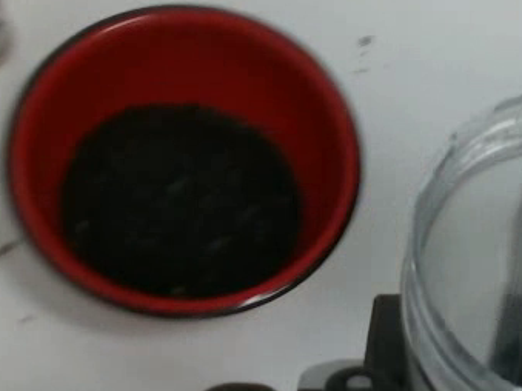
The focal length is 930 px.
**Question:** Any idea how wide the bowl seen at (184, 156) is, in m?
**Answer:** 0.149

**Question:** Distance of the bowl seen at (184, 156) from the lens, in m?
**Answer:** 0.440

